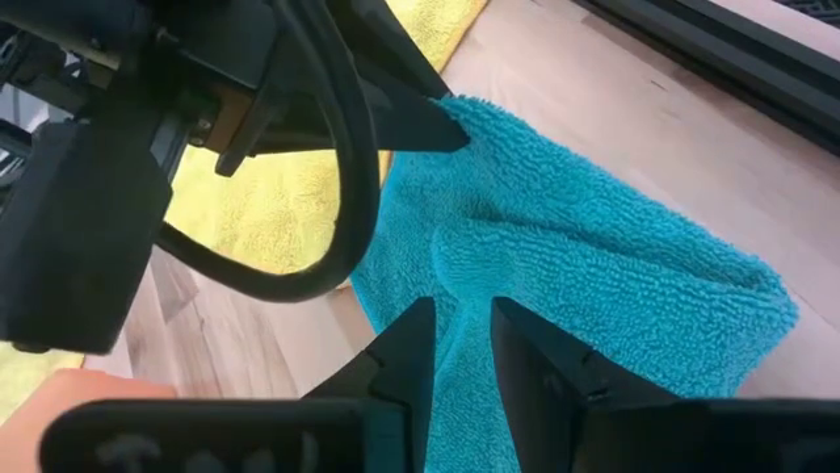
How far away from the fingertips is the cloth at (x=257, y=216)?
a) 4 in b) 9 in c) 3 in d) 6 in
b)
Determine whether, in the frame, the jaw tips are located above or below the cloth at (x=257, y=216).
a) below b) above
a)
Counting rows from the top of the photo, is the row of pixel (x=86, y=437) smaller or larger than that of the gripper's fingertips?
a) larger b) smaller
a)
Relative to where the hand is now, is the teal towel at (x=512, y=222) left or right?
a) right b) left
a)
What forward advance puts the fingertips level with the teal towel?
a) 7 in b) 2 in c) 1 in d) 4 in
b)
